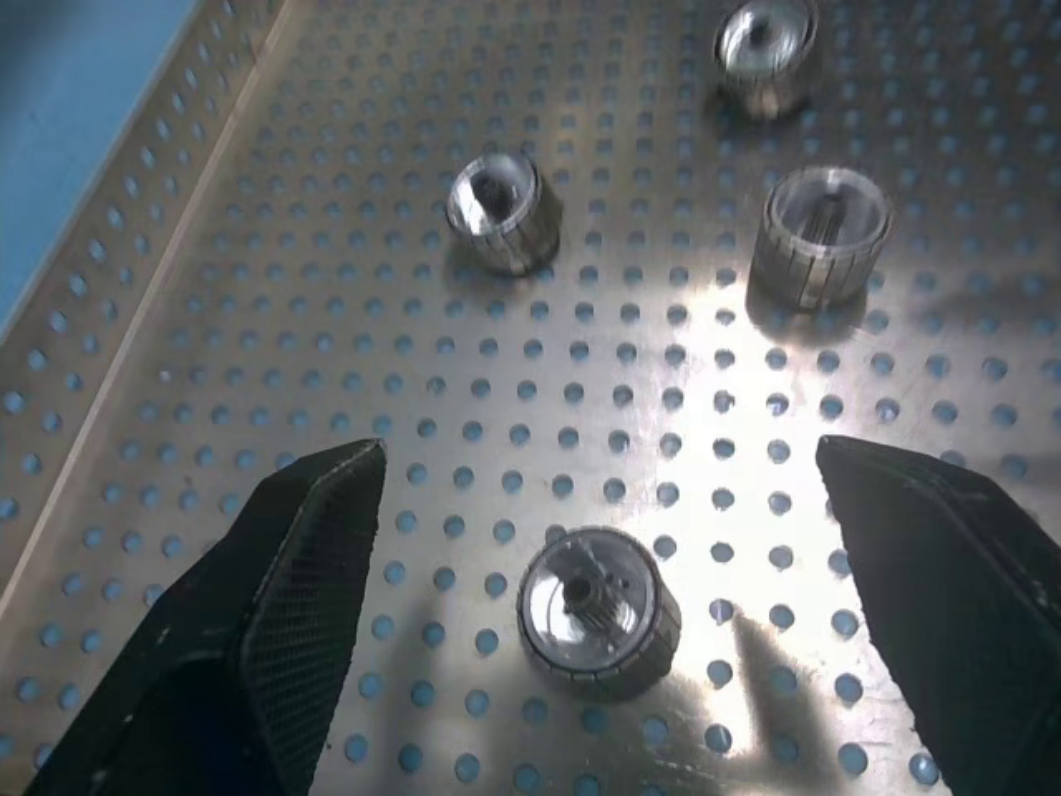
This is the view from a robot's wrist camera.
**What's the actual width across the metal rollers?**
about 1.4 inches

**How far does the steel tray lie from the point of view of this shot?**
about 7.2 inches

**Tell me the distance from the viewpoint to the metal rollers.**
about 6.1 inches

